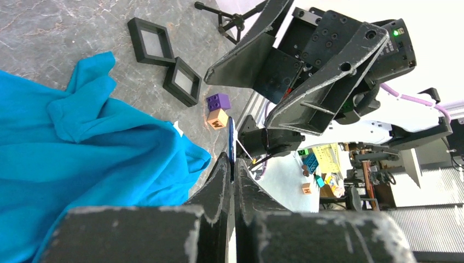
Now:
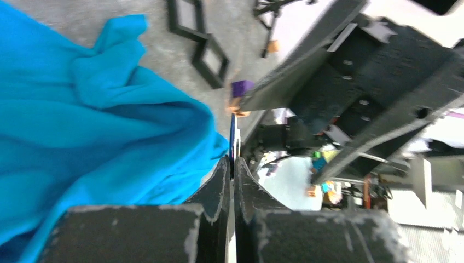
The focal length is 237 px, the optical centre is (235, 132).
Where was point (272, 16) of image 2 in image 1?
[236, 30]
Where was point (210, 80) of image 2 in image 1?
[184, 99]
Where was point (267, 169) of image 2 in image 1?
[255, 173]
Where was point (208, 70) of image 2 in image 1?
[180, 91]
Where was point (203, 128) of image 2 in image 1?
[170, 145]
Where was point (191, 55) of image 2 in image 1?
[162, 80]
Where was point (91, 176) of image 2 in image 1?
[77, 202]
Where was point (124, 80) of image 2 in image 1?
[96, 113]
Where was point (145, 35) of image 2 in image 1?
[114, 69]
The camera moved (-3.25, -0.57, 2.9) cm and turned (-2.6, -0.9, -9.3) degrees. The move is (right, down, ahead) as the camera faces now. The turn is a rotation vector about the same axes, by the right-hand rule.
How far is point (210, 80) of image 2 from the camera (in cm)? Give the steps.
Same point in image 1: (184, 99)
Lens distortion: small
Corrected for the turn = (184, 99) rotated by (2.6, 0.9, 9.3) degrees = (194, 81)
Parallax in x = 194 - 210 = -16 px
Pixels from centre = 194 - 235 = -41 px
Depth = (focal length * move right - pixels from centre * move ahead) / parallax = (237 * (-3.25) - (-41) * 2.9) / (-16) = (-770.25 - (-118.9)) / (-16) = -651.35 / (-16) = 40.7 cm
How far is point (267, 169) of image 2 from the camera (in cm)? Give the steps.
Same point in image 1: (255, 173)
Lens distortion: small
Corrected for the turn = (255, 173) rotated by (2.6, 0.9, 9.3) degrees = (253, 165)
Parallax in x = 253 - 267 = -14 px
Pixels from centre = 253 - 235 = 18 px
Depth = (focal length * move right - pixels from centre * move ahead) / parallax = (237 * (-3.25) - 18 * 2.9) / (-14) = (-770.25 - 52.2) / (-14) = -822.45 / (-14) = 58.7 cm
